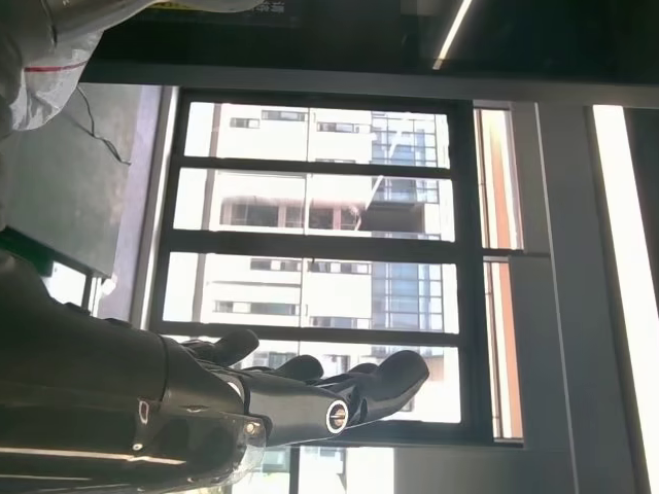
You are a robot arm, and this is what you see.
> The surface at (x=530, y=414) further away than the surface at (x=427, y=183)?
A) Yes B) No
B
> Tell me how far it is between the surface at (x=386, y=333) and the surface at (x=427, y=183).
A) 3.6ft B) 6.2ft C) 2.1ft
A
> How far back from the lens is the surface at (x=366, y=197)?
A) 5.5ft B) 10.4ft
B
